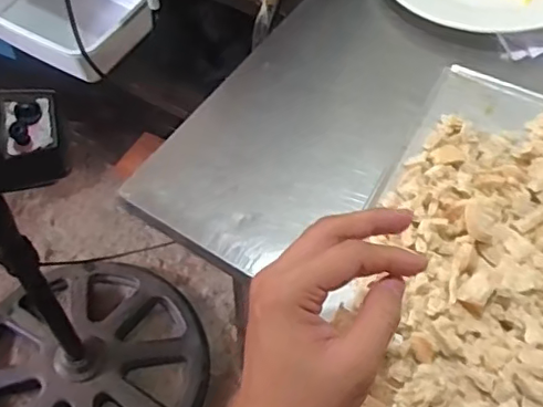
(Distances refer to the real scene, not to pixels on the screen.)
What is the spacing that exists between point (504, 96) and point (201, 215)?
1.043 ft

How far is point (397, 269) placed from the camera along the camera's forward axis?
354mm

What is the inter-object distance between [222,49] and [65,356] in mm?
669

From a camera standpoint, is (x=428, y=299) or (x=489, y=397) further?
(x=428, y=299)

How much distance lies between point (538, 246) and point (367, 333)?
0.762 feet

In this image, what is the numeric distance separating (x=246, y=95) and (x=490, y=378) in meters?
0.343

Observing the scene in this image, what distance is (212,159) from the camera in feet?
1.830

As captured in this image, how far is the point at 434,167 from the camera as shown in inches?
21.51

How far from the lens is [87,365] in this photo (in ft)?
3.974

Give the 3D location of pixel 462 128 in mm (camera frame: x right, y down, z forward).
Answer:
(175, -67, 577)

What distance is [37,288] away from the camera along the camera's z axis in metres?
1.011

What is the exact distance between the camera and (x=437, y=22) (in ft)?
2.208

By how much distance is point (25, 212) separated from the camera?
1.534 metres

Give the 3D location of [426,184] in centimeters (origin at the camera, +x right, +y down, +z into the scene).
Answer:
(13.3, -1.5, 53.9)

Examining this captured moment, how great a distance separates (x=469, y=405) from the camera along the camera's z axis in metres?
0.428

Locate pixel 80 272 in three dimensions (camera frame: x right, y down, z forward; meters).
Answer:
(-0.441, 0.162, 1.417)

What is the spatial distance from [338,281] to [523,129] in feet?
1.100

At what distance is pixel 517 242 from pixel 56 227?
3.969 ft

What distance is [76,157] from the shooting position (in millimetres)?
1656
